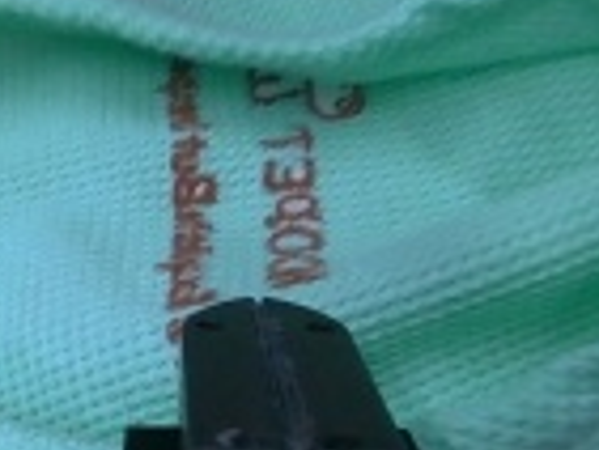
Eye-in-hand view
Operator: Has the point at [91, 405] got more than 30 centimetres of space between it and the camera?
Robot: nope
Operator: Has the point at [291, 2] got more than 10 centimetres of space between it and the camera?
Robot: yep
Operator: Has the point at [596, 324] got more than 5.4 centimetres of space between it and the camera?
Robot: yep
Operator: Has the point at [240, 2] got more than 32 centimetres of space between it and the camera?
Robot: nope
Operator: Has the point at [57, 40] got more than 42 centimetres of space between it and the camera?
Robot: nope
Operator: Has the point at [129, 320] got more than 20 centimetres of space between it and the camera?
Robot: nope
